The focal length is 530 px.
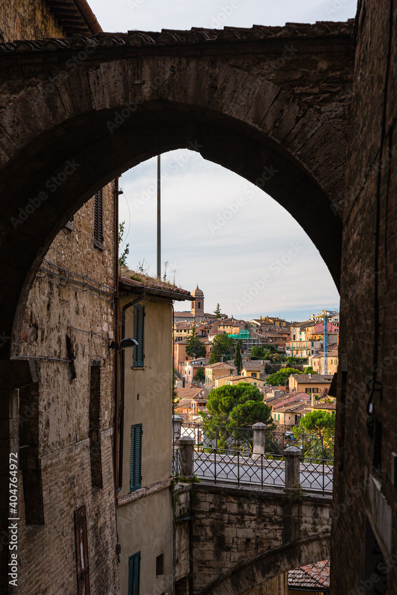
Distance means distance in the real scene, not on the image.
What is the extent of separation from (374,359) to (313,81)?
260cm

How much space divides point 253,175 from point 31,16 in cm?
390

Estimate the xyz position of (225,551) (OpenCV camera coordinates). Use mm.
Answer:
(614, 5837, 12234)

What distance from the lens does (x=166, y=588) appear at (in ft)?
38.8

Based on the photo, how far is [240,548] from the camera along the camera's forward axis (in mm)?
12086

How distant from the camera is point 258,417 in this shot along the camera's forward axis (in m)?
41.2

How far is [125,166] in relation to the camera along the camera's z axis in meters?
5.89

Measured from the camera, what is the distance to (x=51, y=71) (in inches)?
192

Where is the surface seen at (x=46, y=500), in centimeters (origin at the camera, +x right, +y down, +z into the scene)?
(-190, 253, 666)

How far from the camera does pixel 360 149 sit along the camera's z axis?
12.5 feet

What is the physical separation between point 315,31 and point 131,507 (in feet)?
30.8

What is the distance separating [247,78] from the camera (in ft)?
15.0

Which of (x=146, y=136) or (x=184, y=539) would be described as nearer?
(x=146, y=136)

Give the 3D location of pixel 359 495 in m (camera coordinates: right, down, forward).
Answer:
(1.02, 1.26, 3.38)

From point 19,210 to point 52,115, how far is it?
1.34 metres

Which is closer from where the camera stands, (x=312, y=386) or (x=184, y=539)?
(x=184, y=539)

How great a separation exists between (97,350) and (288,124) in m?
5.78

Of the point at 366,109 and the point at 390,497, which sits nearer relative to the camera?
the point at 390,497

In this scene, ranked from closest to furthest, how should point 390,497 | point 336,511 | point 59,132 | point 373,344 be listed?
point 390,497, point 373,344, point 336,511, point 59,132

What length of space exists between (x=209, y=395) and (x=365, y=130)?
43.7 metres

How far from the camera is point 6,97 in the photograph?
4.90 m

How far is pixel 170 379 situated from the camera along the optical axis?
13.2 m

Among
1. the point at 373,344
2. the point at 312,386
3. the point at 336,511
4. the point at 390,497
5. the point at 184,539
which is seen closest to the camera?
the point at 390,497
